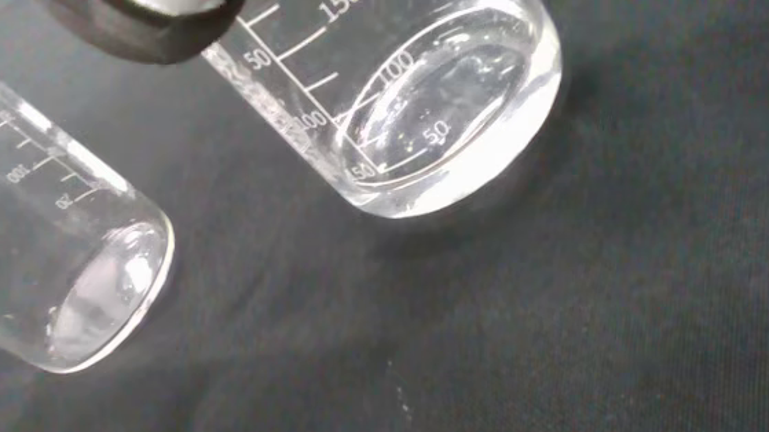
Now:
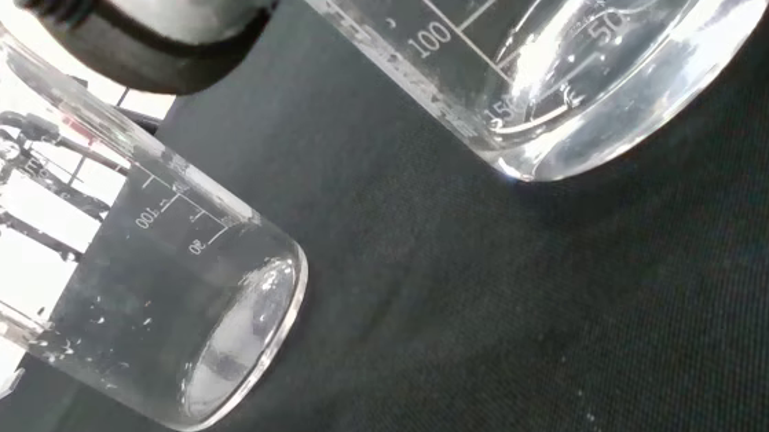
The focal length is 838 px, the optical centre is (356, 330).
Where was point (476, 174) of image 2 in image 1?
[327, 191]
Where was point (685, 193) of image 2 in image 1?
[477, 255]
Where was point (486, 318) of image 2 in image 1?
[334, 319]
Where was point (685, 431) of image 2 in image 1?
[462, 425]
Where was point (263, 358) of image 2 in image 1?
[134, 316]
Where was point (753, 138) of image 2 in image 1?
[522, 226]
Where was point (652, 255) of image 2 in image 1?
[452, 296]
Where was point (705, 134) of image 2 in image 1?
[493, 212]
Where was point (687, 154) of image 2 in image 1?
[480, 225]
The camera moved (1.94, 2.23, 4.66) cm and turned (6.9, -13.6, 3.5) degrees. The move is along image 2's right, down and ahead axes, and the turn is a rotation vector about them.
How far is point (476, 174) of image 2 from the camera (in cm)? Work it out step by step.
Same point in image 1: (327, 191)
Lens distortion: small
With the camera's turn undone = (327, 191) rotated by (-6.9, 13.6, -3.5) degrees = (522, 288)
Parallax in y = 288 − 174 = 114 px
Pixels from centre = 288 − 330 = -42 px
Depth = (focal length × move down − pixels from centre × move ahead) / parallax = (838 × 2.23 − (-42) × 4.66) / 114 = (1868.74 − (-195.72)) / 114 = 2064.46 / 114 = 18.1 cm
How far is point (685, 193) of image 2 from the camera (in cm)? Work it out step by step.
Same point in image 1: (477, 255)
Lens distortion: small
With the camera's turn undone = (477, 255) rotated by (-6.9, 13.6, -3.5) degrees = (688, 341)
Parallax in y = 341 − 193 = 148 px
Pixels from centre = 341 − 330 = 11 px
Depth = (focal length × move down − pixels from centre × move ahead) / parallax = (838 × 2.23 − 11 × 4.66) / 148 = (1868.74 − 51.26) / 148 = 1817.48 / 148 = 12.3 cm
